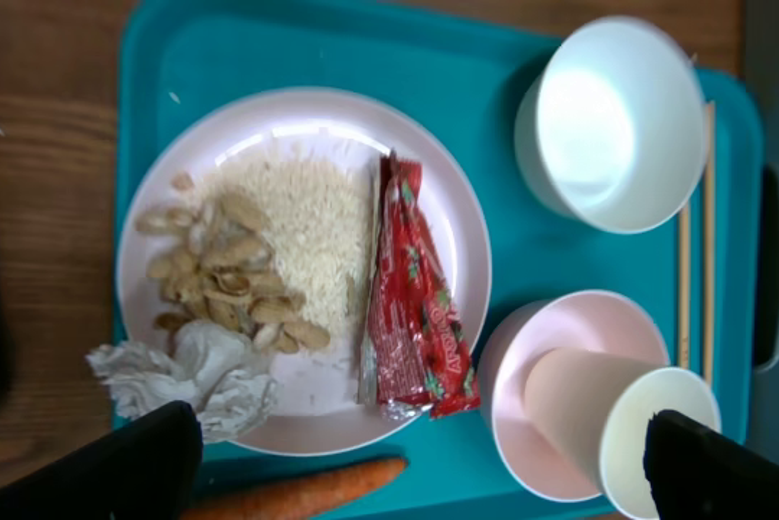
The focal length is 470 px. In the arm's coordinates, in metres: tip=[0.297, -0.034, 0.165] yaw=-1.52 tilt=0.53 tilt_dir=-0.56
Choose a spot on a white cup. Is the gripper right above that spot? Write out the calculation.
White cup: pixel (597, 392)
Where the gripper would land: (324, 316)
Gap right in the image ≈ 0.127 m
Gap up in the image ≈ -0.035 m
Image right, in the arm's axes = (cos(yaw), sin(yaw)) = (cos(-1.52), sin(-1.52)) = (0.051, -0.999)
Image up, in the arm's axes = (-sin(yaw), cos(yaw)) = (0.999, 0.051)
Move = gap right × image right + gap up × image up = 0.127 × (0.051, -0.999) + (-0.035) × (0.999, 0.051) = (-0.028, -0.129) m
New position = tip + move = (0.297, -0.034) + (-0.028, -0.129) = (0.269, -0.163) m
Length of the move = √((-0.028)² + (-0.129)²) = 0.132 m
Lined up (within 0.02 m)? 0.132 ≥ 0.02, so no
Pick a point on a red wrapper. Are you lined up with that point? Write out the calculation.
Red wrapper: pixel (414, 324)
Where the gripper would land: (324, 316)
Gap right in the image ≈ 0.042 m
Gap up in the image ≈ -0.001 m
Image right, in the arm's axes = (cos(yaw), sin(yaw)) = (cos(-1.52), sin(-1.52)) = (0.051, -0.999)
Image up, in the arm's axes = (-sin(yaw), cos(yaw)) = (0.999, 0.051)
Move = gap right × image right + gap up × image up = 0.042 × (0.051, -0.999) + (-0.001) × (0.999, 0.051) = (0.001, -0.042) m
New position = tip + move = (0.297, -0.034) + (0.001, -0.042) = (0.298, -0.076) m
Length of the move = √(0.001² + (-0.042)²) = 0.042 m
Lined up (within 0.02 m)? 0.042 ≥ 0.02, so no
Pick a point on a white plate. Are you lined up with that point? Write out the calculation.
White plate: pixel (331, 123)
Where the gripper would land: (324, 316)
Gap right in the image ≈ 0.003 m
Gap up in the image ≈ 0.102 m
Image right, in the arm's axes = (cos(yaw), sin(yaw)) = (cos(-1.52), sin(-1.52)) = (0.051, -0.999)
Image up, in the arm's axes = (-sin(yaw), cos(yaw)) = (0.999, 0.051)
Move = gap right × image right + gap up × image up = 0.003 × (0.051, -0.999) + 0.102 × (0.999, 0.051) = (0.102, 0.002) m
New position = tip + move = (0.297, -0.034) + (0.102, 0.002) = (0.399, -0.032) m
Length of the move = √(0.102² + 0.002²) = 0.102 m
Lined up (within 0.02 m)? 0.102 ≥ 0.02, so no
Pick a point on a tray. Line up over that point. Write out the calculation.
Tray: pixel (212, 51)
Where the gripper would land: (324, 316)
Gap right in the image ≈ -0.055 m
Gap up in the image ≈ 0.136 m
Image right, in the arm's axes = (cos(yaw), sin(yaw)) = (cos(-1.52), sin(-1.52)) = (0.051, -0.999)
Image up, in the arm's axes = (-sin(yaw), cos(yaw)) = (0.999, 0.051)
Move = gap right × image right + gap up × image up = -0.055 × (0.051, -0.999) + 0.136 × (0.999, 0.051) = (0.133, 0.062) m
New position = tip + move = (0.297, -0.034) + (0.133, 0.062) = (0.430, 0.028) m
Length of the move = √(0.133² + 0.062²) = 0.147 m
Lined up before the move (within 0.02 m)? 0.147 ≥ 0.02, so no
